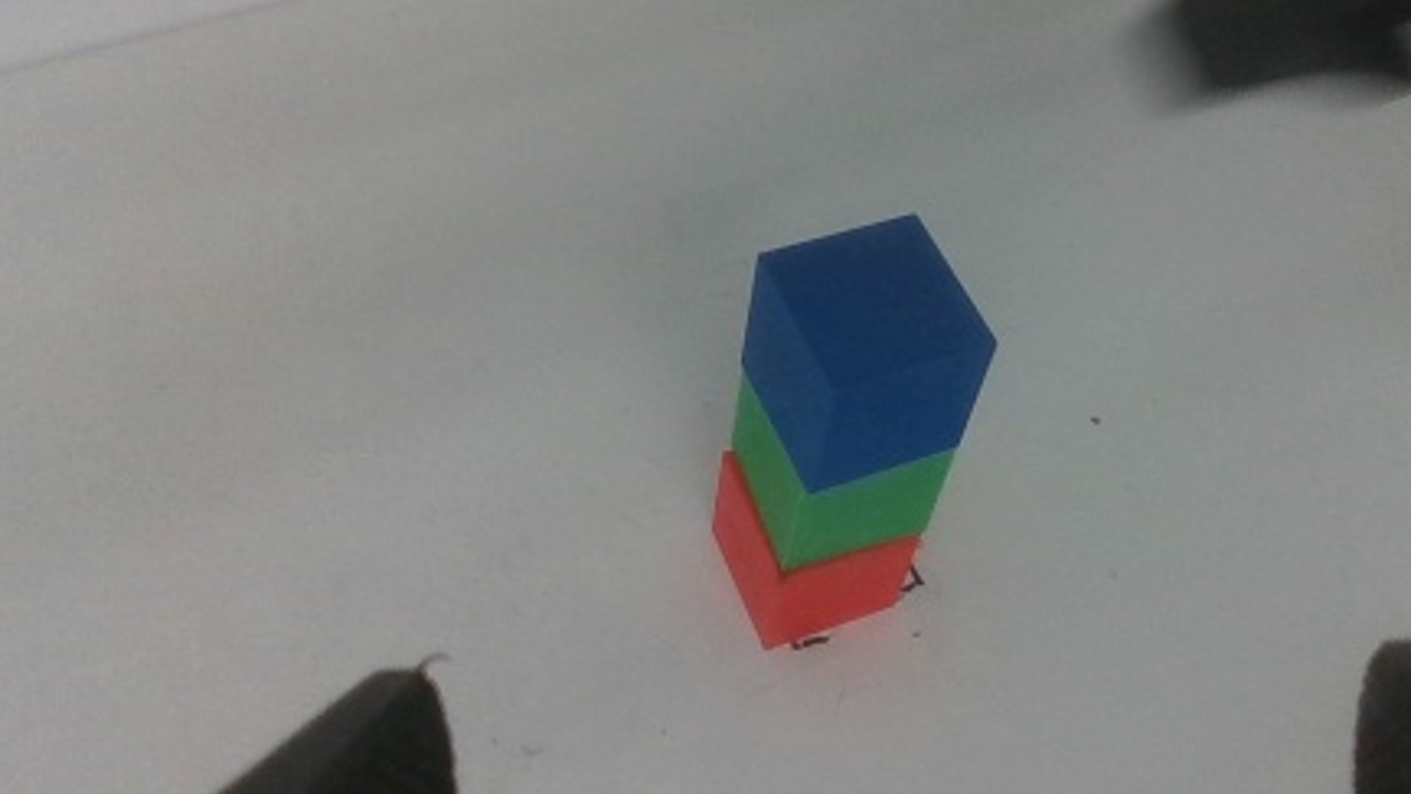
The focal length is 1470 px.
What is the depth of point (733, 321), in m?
0.566
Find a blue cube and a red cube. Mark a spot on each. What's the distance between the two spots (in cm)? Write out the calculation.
Blue cube: pixel (870, 357), depth ≈ 38.4 cm
Red cube: pixel (808, 576), depth ≈ 45.5 cm
Gap across the image ≈ 6.9 cm
Depth gap = 45.5 − 38.4 = 7.1 cm
Distance = √(gap across the image² + depth gap²) = √(6.9² + 7.1²) = 9.9 cm
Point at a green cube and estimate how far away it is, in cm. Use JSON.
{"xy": [834, 501], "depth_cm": 42.3}
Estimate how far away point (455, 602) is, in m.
0.484
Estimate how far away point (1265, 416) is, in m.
0.572
